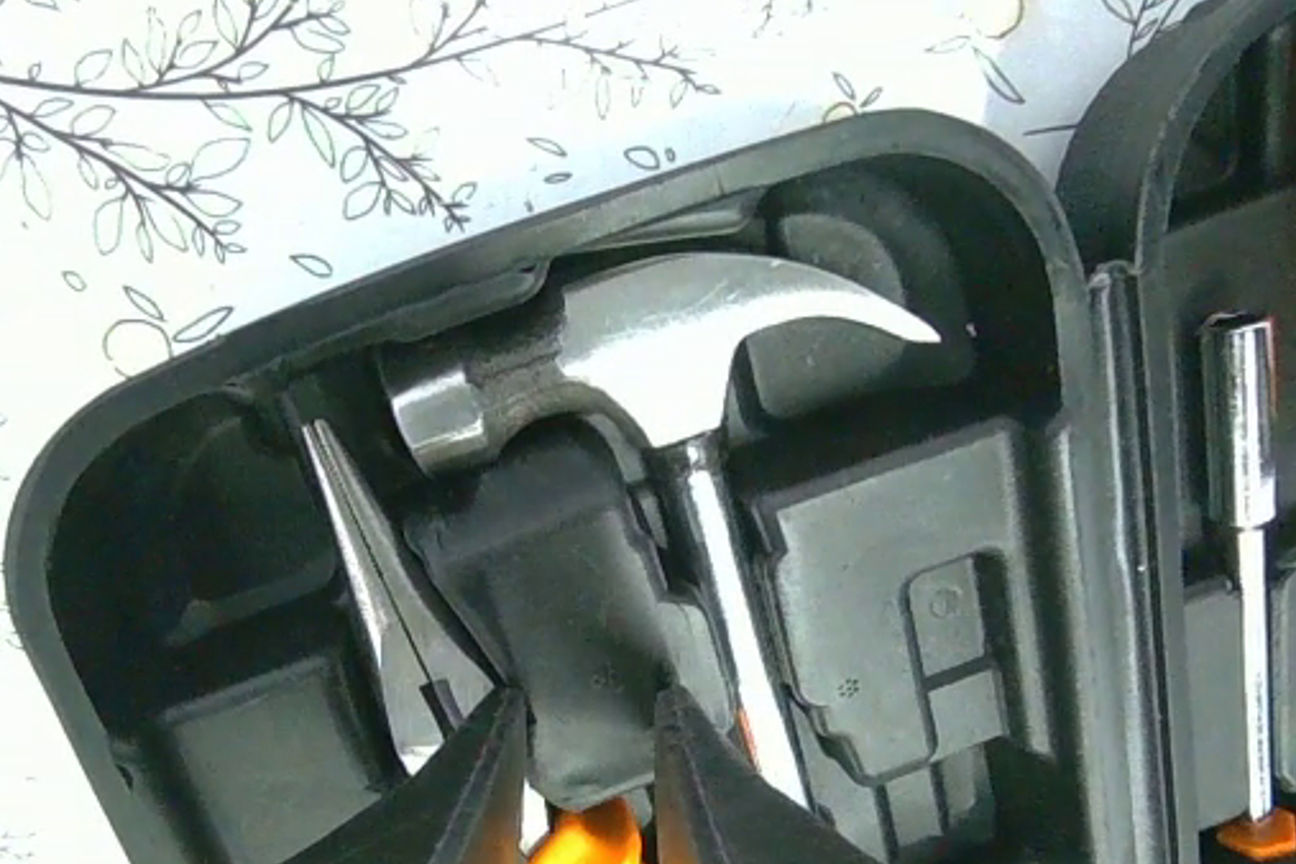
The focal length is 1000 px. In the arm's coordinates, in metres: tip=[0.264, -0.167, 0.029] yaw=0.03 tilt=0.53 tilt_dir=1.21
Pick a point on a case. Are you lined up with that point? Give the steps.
Case: pixel (1005, 622)
Spot straight below the gripper: (585, 708)
Error right in the picture ≈ 0.065 m
Error up in the picture ≈ 0.010 m
Picture right, in the arm's axes = (cos(yaw), sin(yaw)) = (cos(0.03), sin(0.03)) = (1.000, 0.030)
Picture up, in the arm's axes = (-sin(yaw), cos(yaw)) = (-0.030, 1.000)
Move = error right * picture right + error up * picture up = 0.065 * (1.000, 0.030) + 0.010 * (-0.030, 1.000) = (0.065, 0.012) m
New position = tip + move = (0.264, -0.167) + (0.065, 0.012) = (0.329, -0.155) m
Distance to move = sqrt(0.065^2 + 0.012^2) = 0.066 m
Lined up (within 0.02 m)? 0.066 >= 0.02, so no
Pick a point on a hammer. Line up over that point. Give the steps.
Hammer: pixel (637, 346)
Spot straight below the gripper: (585, 708)
Error right in the picture ≈ 0.007 m
Error up in the picture ≈ 0.054 m
Picture right, in the arm's axes = (cos(yaw), sin(yaw)) = (cos(0.03), sin(0.03)) = (1.000, 0.030)
Picture up, in the arm's axes = (-sin(yaw), cos(yaw)) = (-0.030, 1.000)
Move = error right * picture right + error up * picture up = 0.007 * (1.000, 0.030) + 0.054 * (-0.030, 1.000) = (0.005, 0.054) m
New position = tip + move = (0.264, -0.167) + (0.005, 0.054) = (0.269, -0.113) m
Distance to move = sqrt(0.005^2 + 0.054^2) = 0.054 m
Lined up to begin with (within 0.02 m)? 0.054 >= 0.02, so no
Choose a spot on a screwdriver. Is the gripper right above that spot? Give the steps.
Screwdriver: pixel (1238, 341)
Spot straight below the gripper: (585, 708)
Error right in the picture ≈ 0.100 m
Error up in the picture ≈ 0.052 m
Picture right, in the arm's axes = (cos(yaw), sin(yaw)) = (cos(0.03), sin(0.03)) = (1.000, 0.030)
Picture up, in the arm's axes = (-sin(yaw), cos(yaw)) = (-0.030, 1.000)
Move = error right * picture right + error up * picture up = 0.100 * (1.000, 0.030) + 0.052 * (-0.030, 1.000) = (0.098, 0.055) m
New position = tip + move = (0.264, -0.167) + (0.098, 0.055) = (0.362, -0.112) m
Distance to move = sqrt(0.098^2 + 0.055^2) = 0.112 m
Lined up (within 0.02 m)? 0.112 >= 0.02, so no
